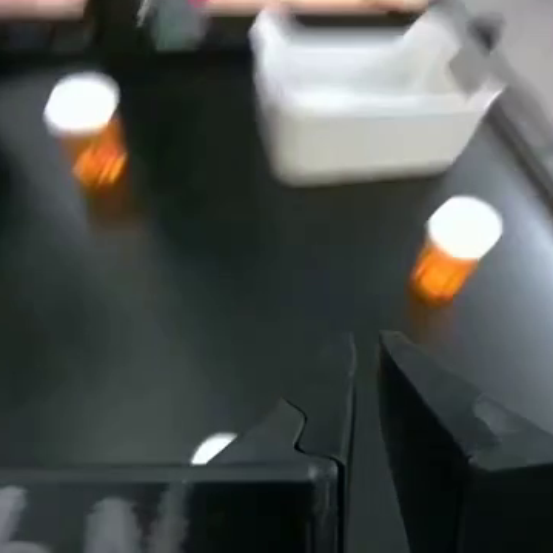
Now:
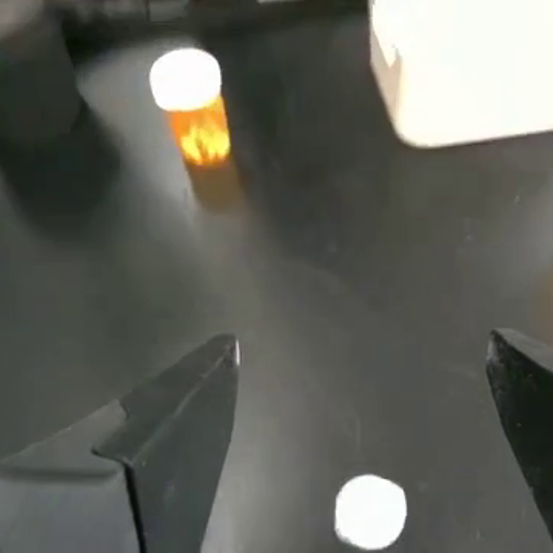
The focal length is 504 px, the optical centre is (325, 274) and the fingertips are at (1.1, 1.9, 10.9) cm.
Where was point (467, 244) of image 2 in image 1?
[335, 267]
